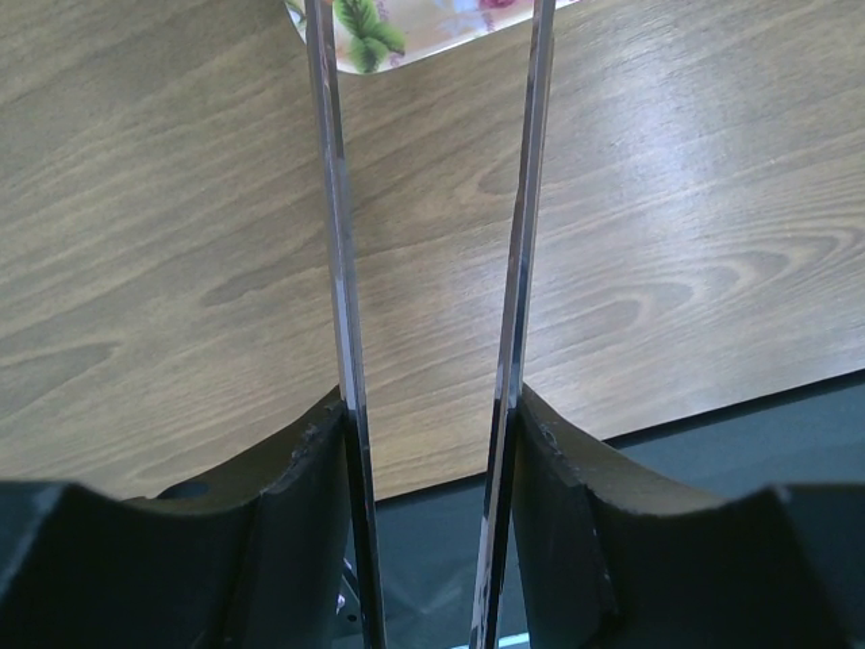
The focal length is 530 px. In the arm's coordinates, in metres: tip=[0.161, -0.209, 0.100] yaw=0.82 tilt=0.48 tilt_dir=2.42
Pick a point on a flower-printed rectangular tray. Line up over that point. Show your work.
Flower-printed rectangular tray: at (383, 34)
Where the gripper would land: (435, 286)
Offset right in the image ~ -0.018 m
Offset up in the image ~ 0.098 m
Image right, in the arm's axes = (cos(yaw), sin(yaw)) = (cos(0.82), sin(0.82)) = (0.682, 0.731)
Image up, in the arm's axes = (-sin(yaw), cos(yaw)) = (-0.731, 0.682)
Move = offset right * image right + offset up * image up = -0.018 * (0.682, 0.731) + 0.098 * (-0.731, 0.682) = (-0.084, 0.054) m
Goal = tip + move = (0.161, -0.209) + (-0.084, 0.054) = (0.077, -0.155) m
Distance to move = sqrt((-0.084)**2 + 0.054**2) = 0.100 m
Lined up before moving (within 0.02 m)? 0.100 >= 0.02, so no
